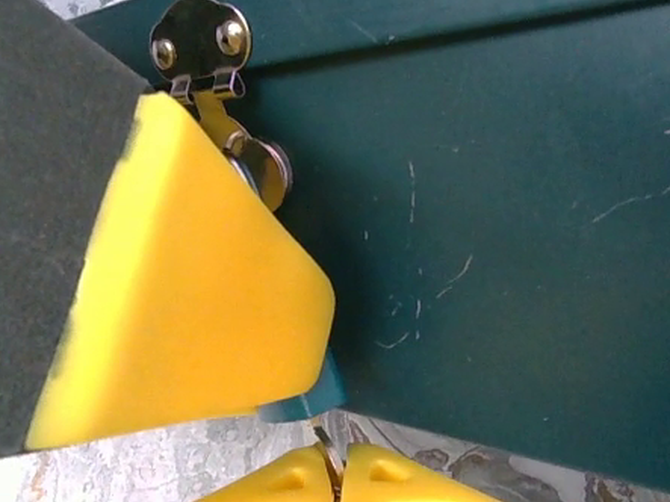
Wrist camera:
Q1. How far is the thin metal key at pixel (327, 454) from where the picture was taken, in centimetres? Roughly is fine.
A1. Looks like 9 cm.

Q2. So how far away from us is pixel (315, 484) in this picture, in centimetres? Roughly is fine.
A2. It's about 8 cm away.

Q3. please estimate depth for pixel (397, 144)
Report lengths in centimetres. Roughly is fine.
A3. Depth: 9 cm.

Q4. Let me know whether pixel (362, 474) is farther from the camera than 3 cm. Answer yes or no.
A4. yes

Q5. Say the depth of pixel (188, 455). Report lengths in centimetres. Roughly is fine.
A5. 19 cm or so.

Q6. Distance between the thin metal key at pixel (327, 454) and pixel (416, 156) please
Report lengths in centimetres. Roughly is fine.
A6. Straight line: 5 cm.

